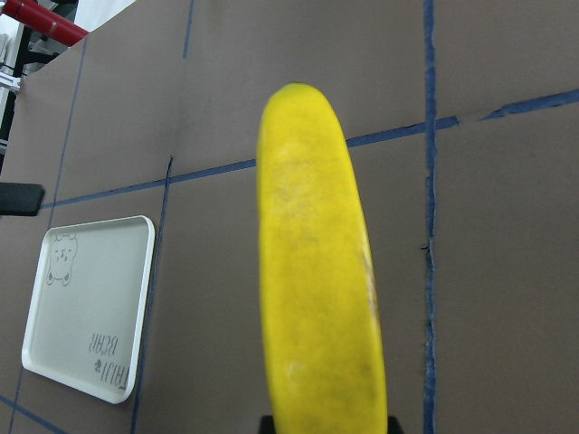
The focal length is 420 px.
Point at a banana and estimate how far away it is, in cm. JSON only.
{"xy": [320, 323], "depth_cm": 11.5}
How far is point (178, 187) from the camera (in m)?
0.61
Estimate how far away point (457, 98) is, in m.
0.37
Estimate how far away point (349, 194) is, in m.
0.13
